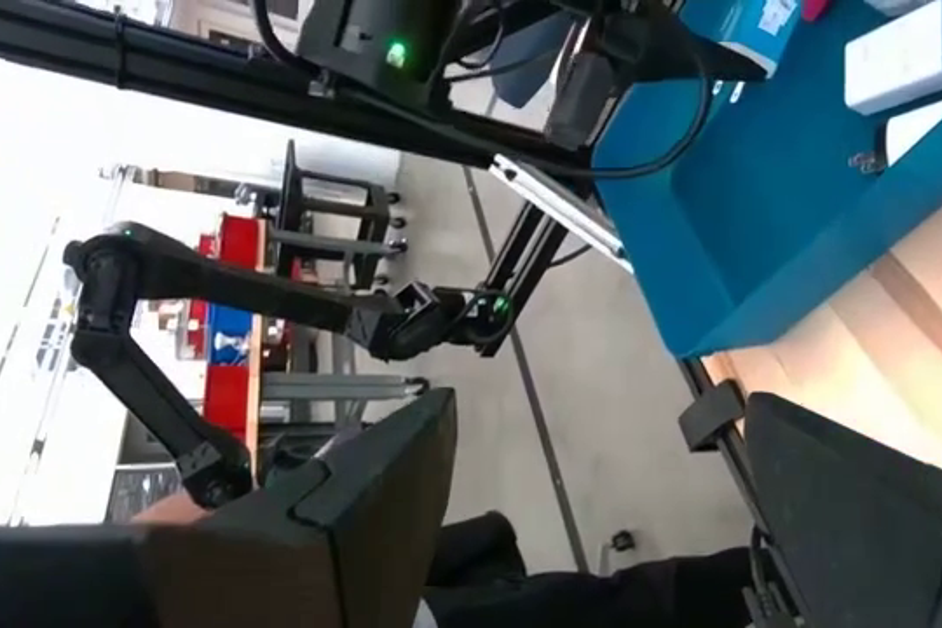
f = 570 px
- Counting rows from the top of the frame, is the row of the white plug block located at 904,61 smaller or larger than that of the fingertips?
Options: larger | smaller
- smaller
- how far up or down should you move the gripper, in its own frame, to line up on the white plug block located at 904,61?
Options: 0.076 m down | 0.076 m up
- 0.076 m up
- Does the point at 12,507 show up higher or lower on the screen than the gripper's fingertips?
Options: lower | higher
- lower
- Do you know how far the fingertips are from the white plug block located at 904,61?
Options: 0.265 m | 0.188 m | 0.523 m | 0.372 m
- 0.265 m
